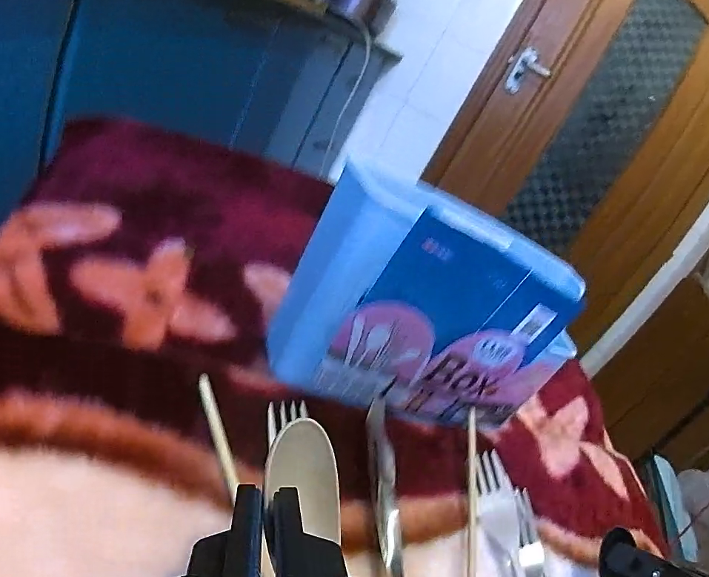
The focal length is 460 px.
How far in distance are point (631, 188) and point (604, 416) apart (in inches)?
29.31

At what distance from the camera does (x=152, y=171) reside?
35.6cm

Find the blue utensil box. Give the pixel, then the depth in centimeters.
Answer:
[418, 302], 21.9 centimeters

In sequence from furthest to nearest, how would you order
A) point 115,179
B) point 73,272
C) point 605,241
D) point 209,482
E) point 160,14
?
1. point 605,241
2. point 160,14
3. point 115,179
4. point 73,272
5. point 209,482

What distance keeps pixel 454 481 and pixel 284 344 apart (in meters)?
0.126

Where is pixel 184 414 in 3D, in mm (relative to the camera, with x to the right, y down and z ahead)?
(-76, 55, 189)

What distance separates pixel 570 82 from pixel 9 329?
5.144 ft

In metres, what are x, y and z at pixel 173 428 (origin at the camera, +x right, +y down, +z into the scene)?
(-0.078, 0.059, 0.180)

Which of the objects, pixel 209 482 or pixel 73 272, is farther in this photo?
pixel 73 272

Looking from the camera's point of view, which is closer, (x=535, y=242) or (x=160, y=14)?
(x=160, y=14)

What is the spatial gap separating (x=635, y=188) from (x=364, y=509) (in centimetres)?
154.5

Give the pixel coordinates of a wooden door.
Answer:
(615,79)

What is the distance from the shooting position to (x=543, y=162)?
139.9 cm

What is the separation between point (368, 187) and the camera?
7.87 inches

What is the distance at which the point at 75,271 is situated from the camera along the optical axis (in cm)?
22.9

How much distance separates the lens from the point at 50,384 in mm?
164

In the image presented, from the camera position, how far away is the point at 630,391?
1.213 metres

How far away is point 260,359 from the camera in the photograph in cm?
25.7

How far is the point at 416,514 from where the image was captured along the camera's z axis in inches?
8.26

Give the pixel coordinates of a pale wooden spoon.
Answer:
(307, 473)
